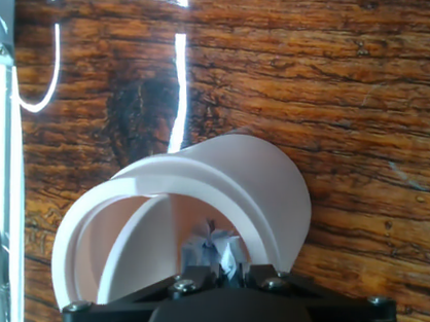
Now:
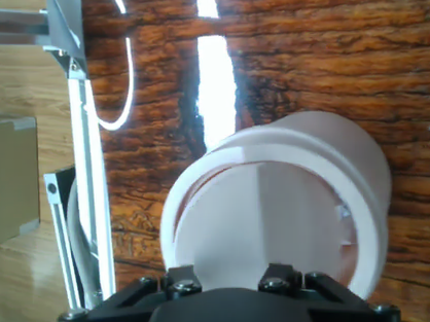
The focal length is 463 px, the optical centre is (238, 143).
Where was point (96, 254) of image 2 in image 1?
[7, 247]
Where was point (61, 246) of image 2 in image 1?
out of view
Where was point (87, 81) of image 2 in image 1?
[14, 68]
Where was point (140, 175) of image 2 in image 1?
[59, 172]
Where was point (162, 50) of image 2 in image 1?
[95, 47]
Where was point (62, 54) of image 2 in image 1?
out of view
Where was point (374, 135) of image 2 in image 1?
[297, 162]
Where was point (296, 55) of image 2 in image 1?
[230, 71]
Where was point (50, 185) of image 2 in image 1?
out of view
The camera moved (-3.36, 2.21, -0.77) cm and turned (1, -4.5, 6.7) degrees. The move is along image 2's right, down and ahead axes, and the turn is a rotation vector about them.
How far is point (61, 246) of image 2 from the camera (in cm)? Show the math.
Match in image 1: out of view, so can't triangulate
Depth: about 61.1 cm
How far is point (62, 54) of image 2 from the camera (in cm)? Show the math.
Match in image 1: out of view, so can't triangulate
Depth: about 48.0 cm
